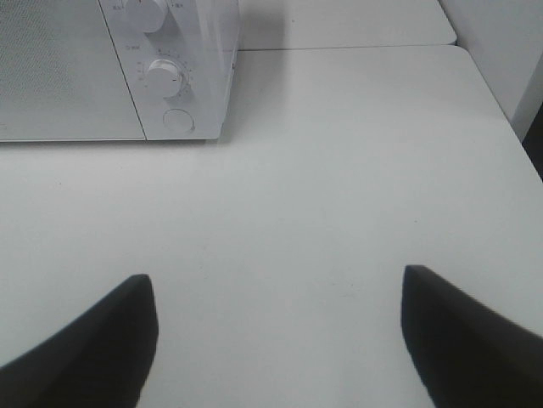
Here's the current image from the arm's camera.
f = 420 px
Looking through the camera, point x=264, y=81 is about 62.9 cm away.
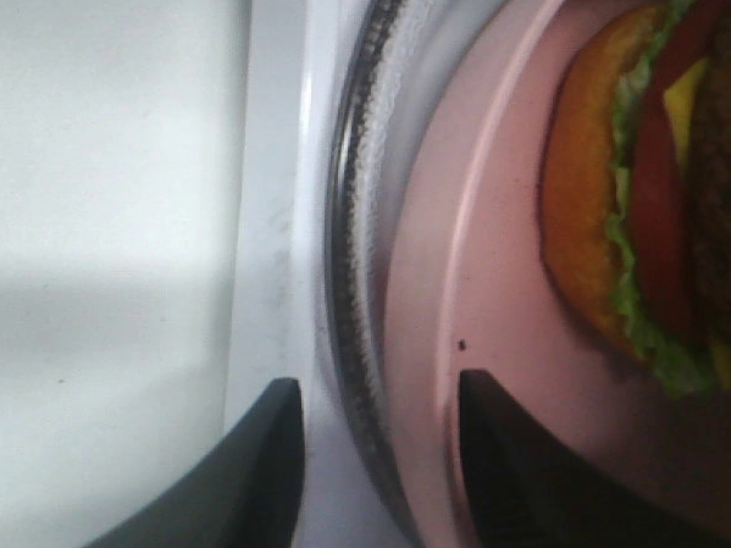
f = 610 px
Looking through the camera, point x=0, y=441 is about 13.8 cm away.
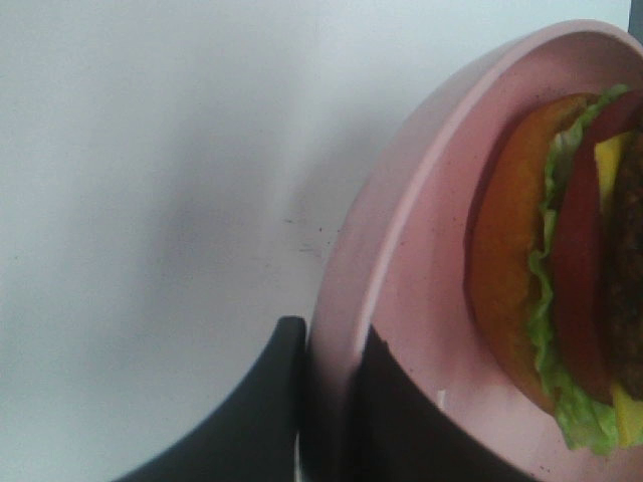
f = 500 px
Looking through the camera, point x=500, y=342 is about 14.5 cm away.
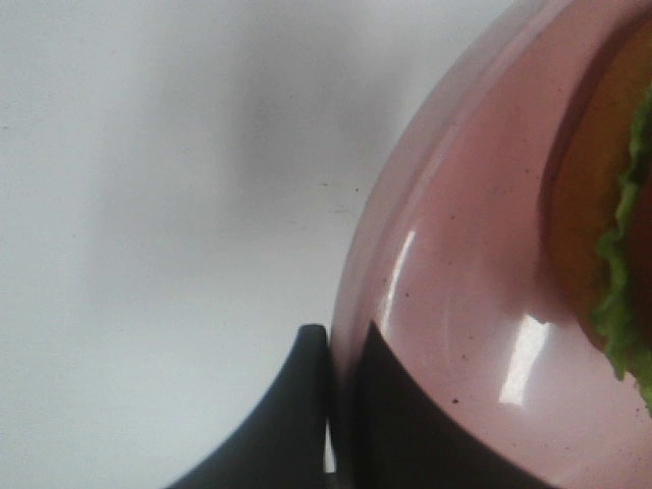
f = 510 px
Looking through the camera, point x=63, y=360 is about 18.7 cm away.
